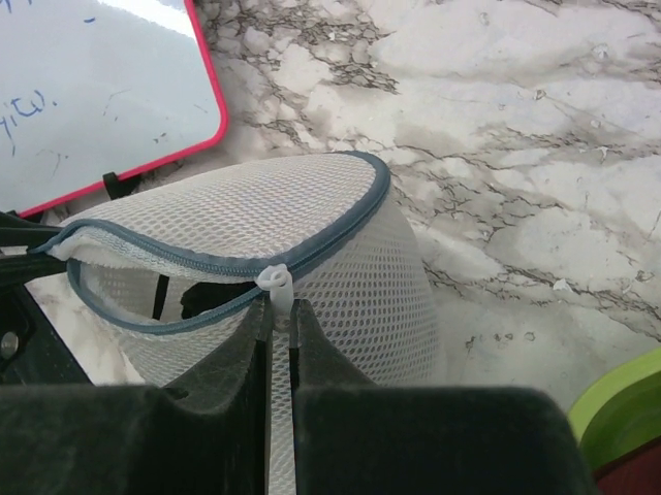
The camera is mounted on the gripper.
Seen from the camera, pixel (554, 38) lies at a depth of 32 cm.
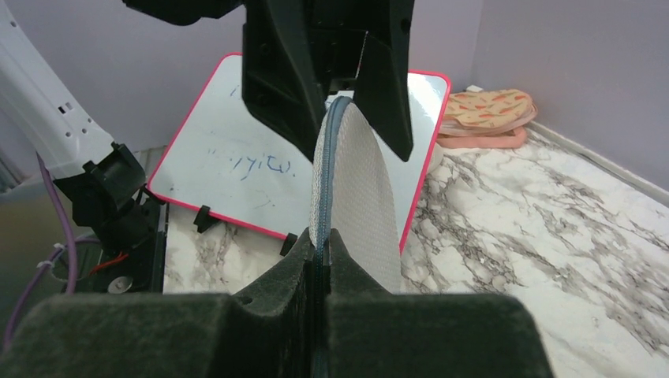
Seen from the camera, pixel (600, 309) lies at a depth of 37 cm.
